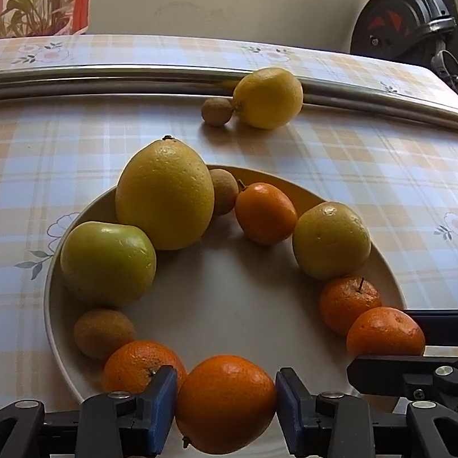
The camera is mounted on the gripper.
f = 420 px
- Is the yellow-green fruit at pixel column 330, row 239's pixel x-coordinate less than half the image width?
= no
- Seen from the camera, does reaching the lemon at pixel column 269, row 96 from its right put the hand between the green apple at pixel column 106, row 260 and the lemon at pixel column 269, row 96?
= no
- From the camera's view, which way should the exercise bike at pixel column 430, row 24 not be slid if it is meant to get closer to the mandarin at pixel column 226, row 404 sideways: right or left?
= right
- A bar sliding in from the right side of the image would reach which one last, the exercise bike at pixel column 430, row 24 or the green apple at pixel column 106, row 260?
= the green apple
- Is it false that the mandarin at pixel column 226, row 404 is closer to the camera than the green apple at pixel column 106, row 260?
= no
